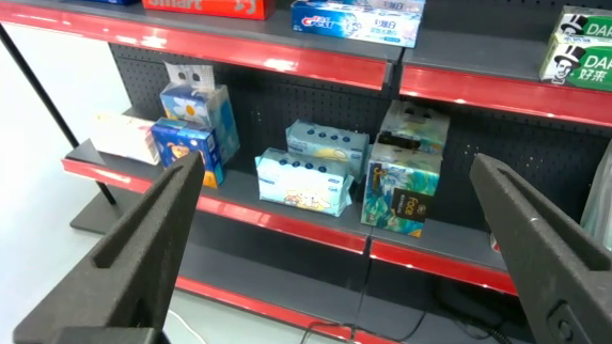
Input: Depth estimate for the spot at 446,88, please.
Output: I'd say 47.6 centimetres.
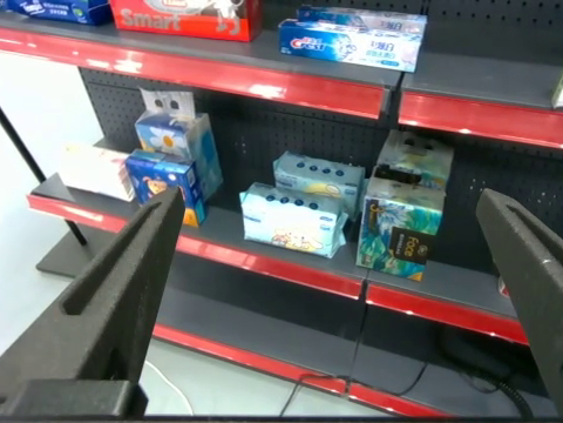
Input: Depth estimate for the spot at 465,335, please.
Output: I'd say 103.1 centimetres.
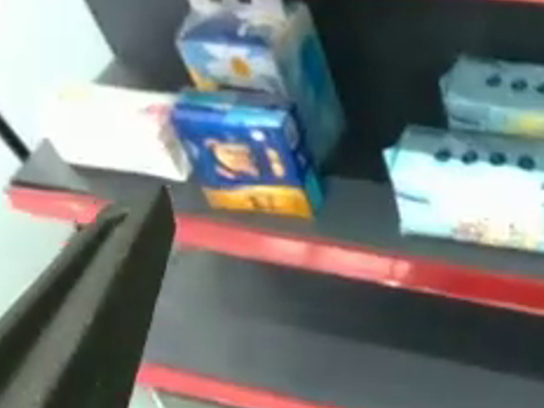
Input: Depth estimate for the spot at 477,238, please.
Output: I'd say 82.5 centimetres.
